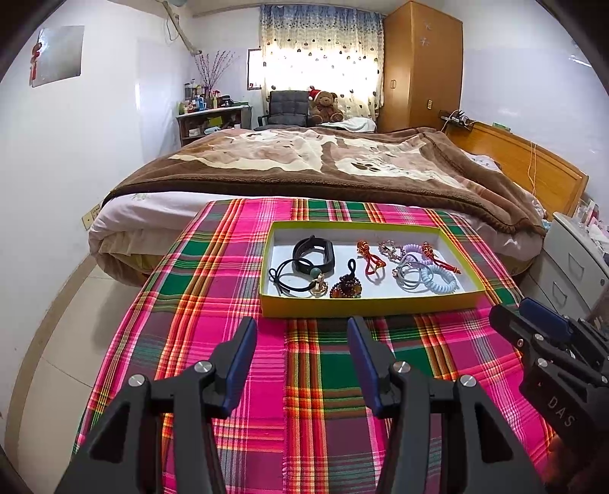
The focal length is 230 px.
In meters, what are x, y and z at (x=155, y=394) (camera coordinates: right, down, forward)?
(-0.051, 0.046, 0.060)

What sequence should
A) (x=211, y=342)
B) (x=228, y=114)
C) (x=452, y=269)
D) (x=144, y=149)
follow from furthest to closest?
(x=228, y=114) > (x=144, y=149) > (x=452, y=269) > (x=211, y=342)

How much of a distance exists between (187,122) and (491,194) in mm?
2692

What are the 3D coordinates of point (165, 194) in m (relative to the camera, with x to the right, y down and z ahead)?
(-0.378, -0.189, 0.558)

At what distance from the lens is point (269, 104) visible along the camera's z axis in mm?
2127

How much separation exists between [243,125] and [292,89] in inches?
28.01

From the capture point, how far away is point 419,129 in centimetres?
155.2

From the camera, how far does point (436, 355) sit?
202mm

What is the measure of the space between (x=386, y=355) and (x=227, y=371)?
6.1cm

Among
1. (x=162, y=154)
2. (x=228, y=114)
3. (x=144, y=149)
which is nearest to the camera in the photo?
(x=144, y=149)

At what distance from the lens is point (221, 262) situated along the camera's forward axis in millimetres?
311

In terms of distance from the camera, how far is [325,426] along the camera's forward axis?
0.15m

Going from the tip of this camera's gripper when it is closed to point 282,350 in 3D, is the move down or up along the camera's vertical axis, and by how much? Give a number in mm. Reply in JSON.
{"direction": "down", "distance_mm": 50}

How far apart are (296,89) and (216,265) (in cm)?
263.5

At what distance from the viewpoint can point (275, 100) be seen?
6.852 feet

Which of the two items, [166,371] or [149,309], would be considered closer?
[166,371]

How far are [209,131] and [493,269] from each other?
2.54 metres

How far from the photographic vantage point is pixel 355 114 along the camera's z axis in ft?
7.29

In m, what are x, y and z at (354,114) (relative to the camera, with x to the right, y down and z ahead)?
(0.607, -1.662, 2.222)

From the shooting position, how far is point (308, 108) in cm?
210.2

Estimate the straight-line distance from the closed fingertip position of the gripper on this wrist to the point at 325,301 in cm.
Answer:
9.6

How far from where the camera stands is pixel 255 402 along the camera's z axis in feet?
0.56

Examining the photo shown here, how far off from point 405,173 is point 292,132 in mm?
965

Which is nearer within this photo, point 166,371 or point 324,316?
point 166,371

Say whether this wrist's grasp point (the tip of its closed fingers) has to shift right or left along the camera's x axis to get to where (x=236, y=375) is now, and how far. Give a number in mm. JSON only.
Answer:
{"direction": "left", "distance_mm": 24}

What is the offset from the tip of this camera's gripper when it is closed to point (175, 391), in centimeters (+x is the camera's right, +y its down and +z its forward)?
(-4.1, 0.8, -7.0)

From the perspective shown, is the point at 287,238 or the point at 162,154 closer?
the point at 287,238
